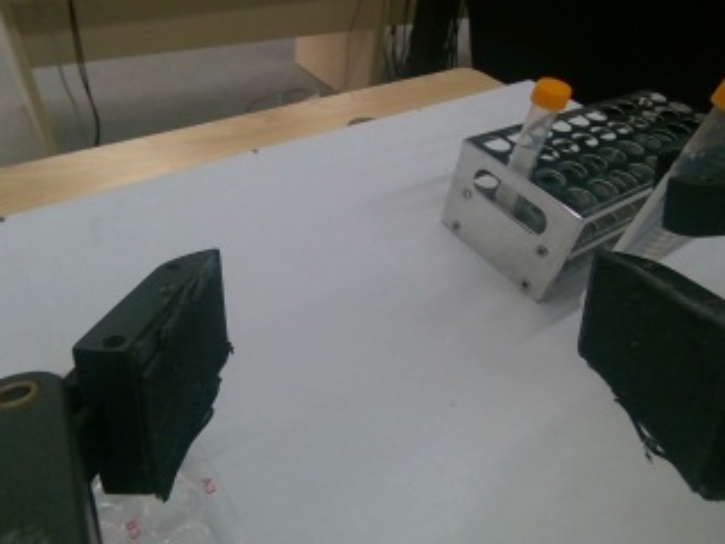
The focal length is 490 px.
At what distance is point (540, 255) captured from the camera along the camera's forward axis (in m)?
0.323

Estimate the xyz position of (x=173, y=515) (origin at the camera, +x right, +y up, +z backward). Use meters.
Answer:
(-0.082, -0.106, -0.210)

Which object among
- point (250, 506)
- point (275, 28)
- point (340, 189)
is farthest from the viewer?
point (275, 28)

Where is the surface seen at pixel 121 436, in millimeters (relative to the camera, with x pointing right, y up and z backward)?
(-33, -23, -66)

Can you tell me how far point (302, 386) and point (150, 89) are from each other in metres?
2.060

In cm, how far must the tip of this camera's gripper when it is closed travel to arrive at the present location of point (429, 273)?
23.9

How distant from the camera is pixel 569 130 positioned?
0.369m

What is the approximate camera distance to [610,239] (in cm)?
34.1

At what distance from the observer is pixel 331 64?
2.027 metres

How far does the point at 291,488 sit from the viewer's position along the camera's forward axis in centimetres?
22.8

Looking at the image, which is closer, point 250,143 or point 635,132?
point 635,132

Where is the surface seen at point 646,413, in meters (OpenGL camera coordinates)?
(0.048, -0.024, -0.084)

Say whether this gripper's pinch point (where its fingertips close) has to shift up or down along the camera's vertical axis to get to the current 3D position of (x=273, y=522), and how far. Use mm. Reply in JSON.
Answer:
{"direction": "down", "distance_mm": 109}

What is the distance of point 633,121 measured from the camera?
396 mm

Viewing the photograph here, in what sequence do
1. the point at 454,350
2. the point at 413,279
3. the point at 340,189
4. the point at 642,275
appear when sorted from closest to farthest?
the point at 642,275, the point at 454,350, the point at 413,279, the point at 340,189

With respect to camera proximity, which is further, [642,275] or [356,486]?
[356,486]

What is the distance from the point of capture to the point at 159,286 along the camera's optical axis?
8.0 cm

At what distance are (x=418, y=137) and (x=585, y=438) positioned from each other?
0.323m

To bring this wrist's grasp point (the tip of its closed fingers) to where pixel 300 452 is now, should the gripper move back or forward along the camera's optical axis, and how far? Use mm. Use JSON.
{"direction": "forward", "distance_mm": 129}

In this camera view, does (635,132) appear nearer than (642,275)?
No

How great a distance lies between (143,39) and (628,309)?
1.578 metres

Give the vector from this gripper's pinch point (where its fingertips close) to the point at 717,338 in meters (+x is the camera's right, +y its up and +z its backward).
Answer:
(0.043, -0.008, 0.041)

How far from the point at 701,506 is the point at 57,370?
335 millimetres

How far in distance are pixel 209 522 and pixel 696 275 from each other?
382mm

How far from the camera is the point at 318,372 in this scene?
27.6 centimetres

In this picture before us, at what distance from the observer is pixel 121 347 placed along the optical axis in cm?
6.3

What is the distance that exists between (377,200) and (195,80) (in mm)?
1975
